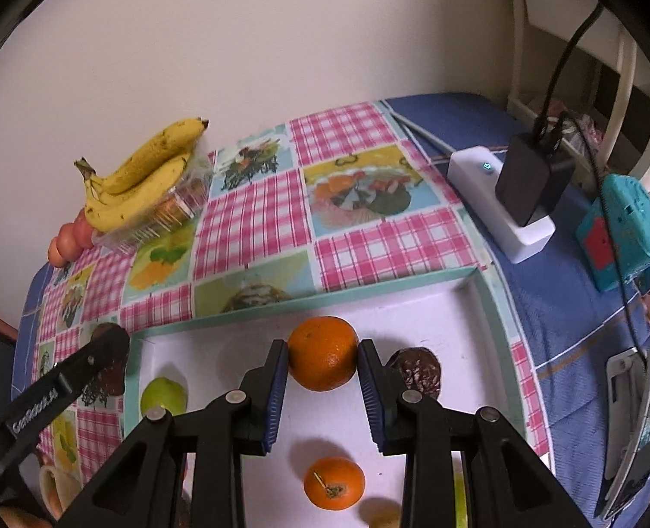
Comparing how far pixel (163, 235) and pixel (453, 241) are from the camera, the nearer is pixel (453, 241).
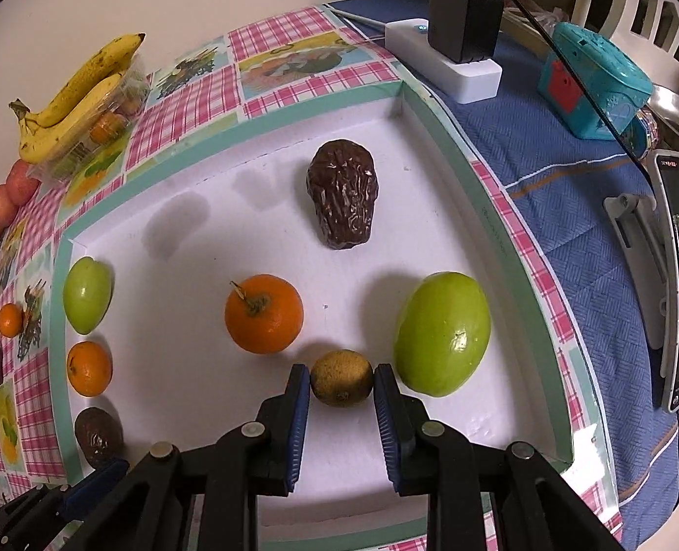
Comparing how far pixel (557, 273) and pixel (222, 91) are from the camera, the nearer is pixel (557, 273).
